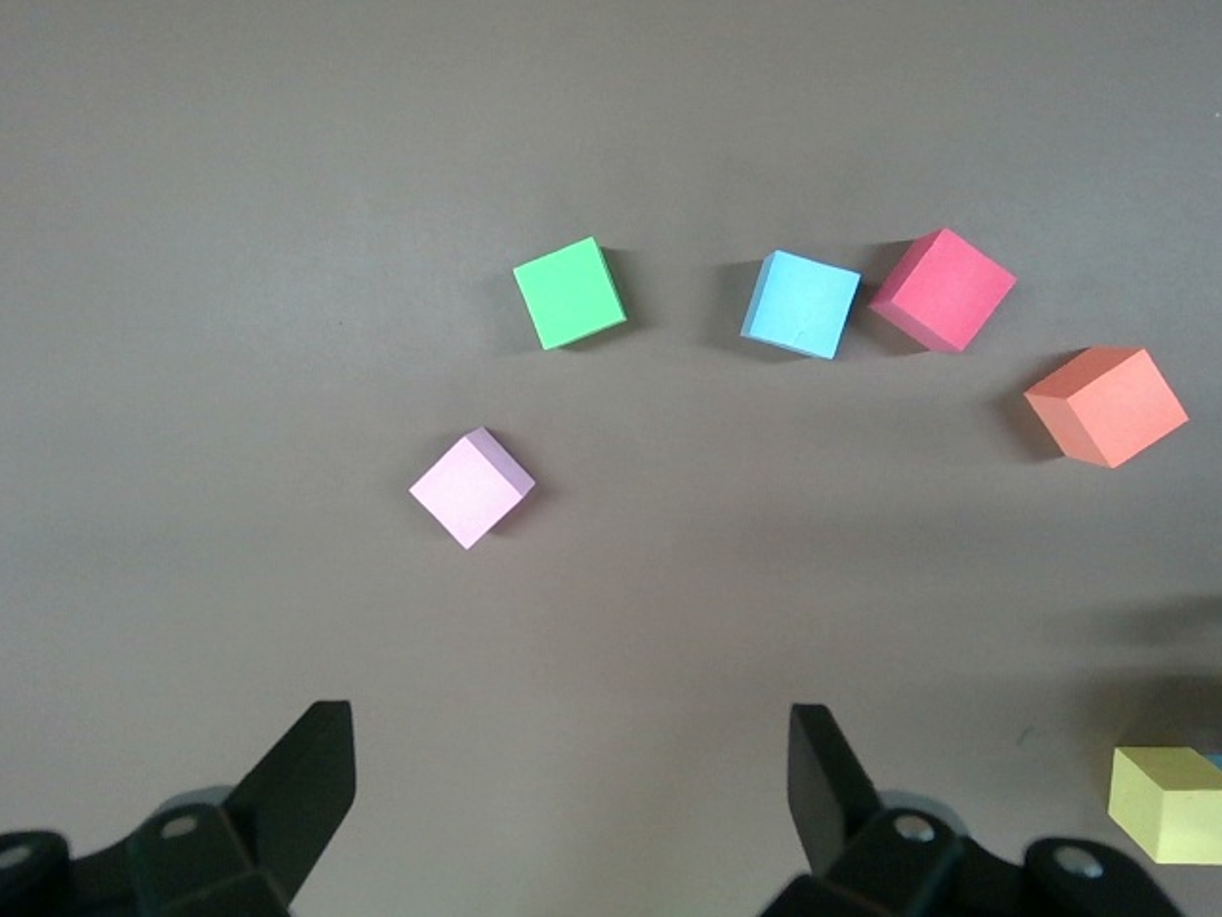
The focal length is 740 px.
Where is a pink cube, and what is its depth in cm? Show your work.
Position in the image: (944, 287)
Edges: (900, 262), (985, 321)
Size in the image = sqrt((985 - 900)**2 + (321 - 262)**2) = 103 px
Actual size ~ 7.1 cm
Distance = focal length * actual size / size in the image = 740 * 7.1 / 103 = 51.0 cm
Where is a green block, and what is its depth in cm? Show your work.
Position in the image: (566, 285)
Edges: (554, 253), (586, 335)
Size in the image = sqrt((586 - 554)**2 + (335 - 253)**2) = 88 px
Actual size ~ 6.0 cm
Distance = focal length * actual size / size in the image = 740 * 6.0 / 88 = 50.5 cm
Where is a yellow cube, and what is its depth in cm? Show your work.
Position in the image: (1165, 801)
Edges: (1165, 747), (1165, 862)
Size in the image = 862 - 747 = 115 px
Actual size ~ 8.5 cm
Distance = focal length * actual size / size in the image = 740 * 8.5 / 115 = 54.7 cm
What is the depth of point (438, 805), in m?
0.649
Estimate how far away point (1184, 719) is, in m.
0.603
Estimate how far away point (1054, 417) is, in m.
0.544
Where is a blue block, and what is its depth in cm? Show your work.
Position in the image: (804, 297)
Edges: (755, 291), (846, 318)
Size in the image = sqrt((846 - 755)**2 + (318 - 291)**2) = 95 px
Actual size ~ 6.5 cm
Distance = focal length * actual size / size in the image = 740 * 6.5 / 95 = 50.6 cm
